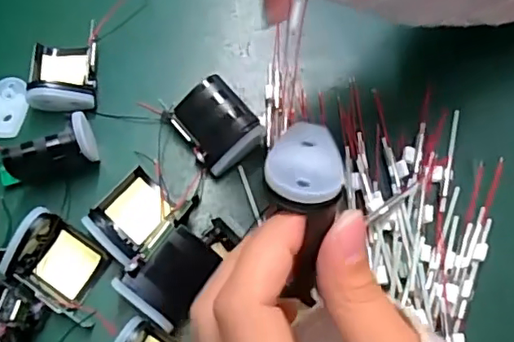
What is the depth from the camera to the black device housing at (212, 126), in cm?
29.2
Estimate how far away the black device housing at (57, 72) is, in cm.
31.0
